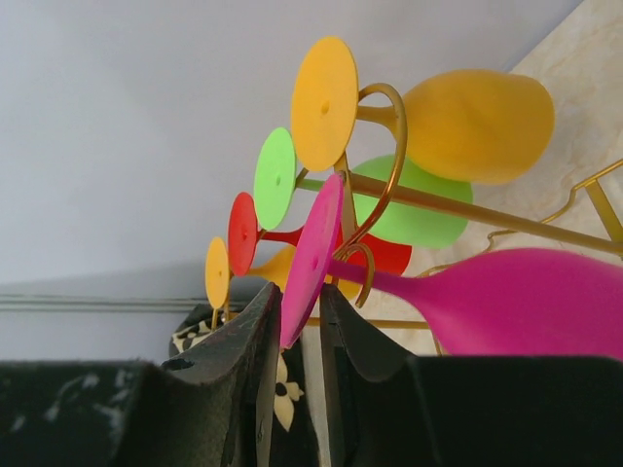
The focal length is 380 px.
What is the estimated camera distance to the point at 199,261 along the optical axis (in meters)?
0.90

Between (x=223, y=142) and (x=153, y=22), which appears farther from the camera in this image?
(x=223, y=142)

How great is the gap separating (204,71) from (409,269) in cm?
42.3

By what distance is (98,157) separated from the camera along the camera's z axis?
22.03 inches

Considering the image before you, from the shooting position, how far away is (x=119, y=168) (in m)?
0.59

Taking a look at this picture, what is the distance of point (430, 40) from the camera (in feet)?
1.54

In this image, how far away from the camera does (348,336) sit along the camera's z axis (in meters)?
0.09

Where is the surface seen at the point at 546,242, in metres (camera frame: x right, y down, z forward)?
(0.268, 0.007, 0.430)

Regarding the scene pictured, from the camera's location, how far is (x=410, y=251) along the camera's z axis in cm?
39.0

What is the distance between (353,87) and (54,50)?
39.3 cm

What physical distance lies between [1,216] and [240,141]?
43.9 centimetres

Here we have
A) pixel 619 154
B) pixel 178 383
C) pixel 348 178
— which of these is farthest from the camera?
pixel 619 154

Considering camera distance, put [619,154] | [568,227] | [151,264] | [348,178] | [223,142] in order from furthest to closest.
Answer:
[151,264], [223,142], [568,227], [619,154], [348,178]

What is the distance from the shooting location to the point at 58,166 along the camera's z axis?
1.852 feet

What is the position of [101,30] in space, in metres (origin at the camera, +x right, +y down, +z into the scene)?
(-0.223, -0.219, 0.400)

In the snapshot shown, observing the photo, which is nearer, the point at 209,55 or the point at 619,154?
the point at 619,154

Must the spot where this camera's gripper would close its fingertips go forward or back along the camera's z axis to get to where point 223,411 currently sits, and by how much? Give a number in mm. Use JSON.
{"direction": "back", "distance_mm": 97}

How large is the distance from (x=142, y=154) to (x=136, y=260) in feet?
1.18

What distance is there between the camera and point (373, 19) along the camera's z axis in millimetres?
437

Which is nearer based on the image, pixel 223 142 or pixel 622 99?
pixel 622 99

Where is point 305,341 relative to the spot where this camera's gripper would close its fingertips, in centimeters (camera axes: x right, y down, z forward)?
(-1.1, 23.7, 78.1)

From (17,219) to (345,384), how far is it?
2.566 ft

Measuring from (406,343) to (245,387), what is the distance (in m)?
0.59

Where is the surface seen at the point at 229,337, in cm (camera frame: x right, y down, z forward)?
(-2.0, 2.4, 9.0)

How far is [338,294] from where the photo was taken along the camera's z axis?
12.6 cm

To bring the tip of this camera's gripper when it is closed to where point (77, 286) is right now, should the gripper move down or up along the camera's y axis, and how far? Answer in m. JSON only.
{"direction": "down", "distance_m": 0.100}

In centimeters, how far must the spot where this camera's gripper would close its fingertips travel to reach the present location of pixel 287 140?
14.6
